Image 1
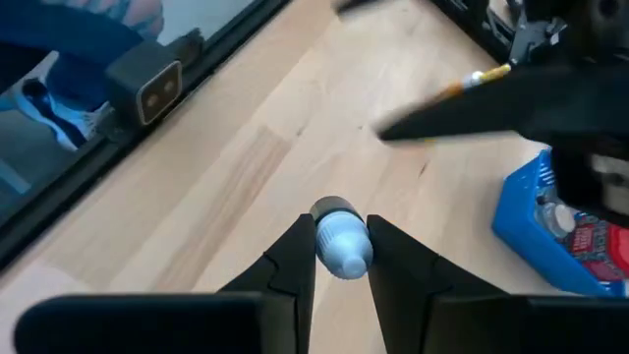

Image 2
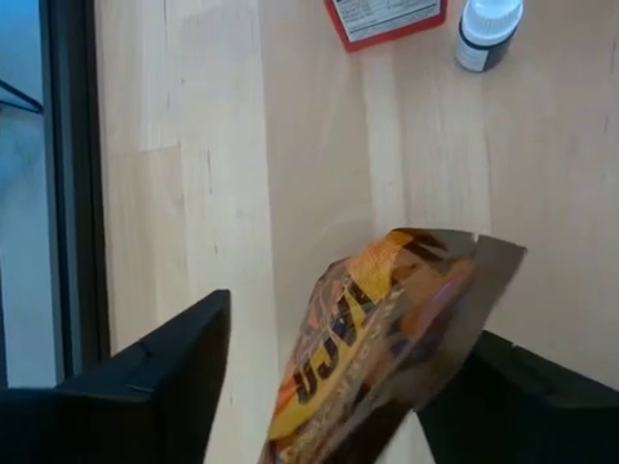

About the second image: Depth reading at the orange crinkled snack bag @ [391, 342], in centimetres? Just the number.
7.7
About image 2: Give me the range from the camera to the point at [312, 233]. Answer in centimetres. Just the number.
18.9
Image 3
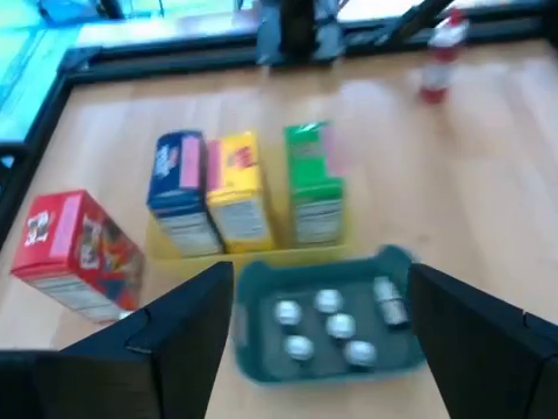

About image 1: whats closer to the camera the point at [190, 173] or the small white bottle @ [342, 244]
small white bottle @ [342, 244]
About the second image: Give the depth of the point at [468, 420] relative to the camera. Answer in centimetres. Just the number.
7.4
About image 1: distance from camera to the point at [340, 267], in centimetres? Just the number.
8.6
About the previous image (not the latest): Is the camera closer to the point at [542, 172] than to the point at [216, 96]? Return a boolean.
true
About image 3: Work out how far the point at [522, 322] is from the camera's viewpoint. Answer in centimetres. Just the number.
6.8
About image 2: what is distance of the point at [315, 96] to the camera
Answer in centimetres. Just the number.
19.0
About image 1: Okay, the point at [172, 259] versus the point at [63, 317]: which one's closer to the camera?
point at [63, 317]
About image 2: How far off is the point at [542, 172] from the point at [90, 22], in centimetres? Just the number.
23.5
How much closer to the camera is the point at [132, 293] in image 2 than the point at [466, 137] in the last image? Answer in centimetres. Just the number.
23.8
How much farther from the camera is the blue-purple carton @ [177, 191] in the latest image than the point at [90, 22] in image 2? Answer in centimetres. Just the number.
6.9
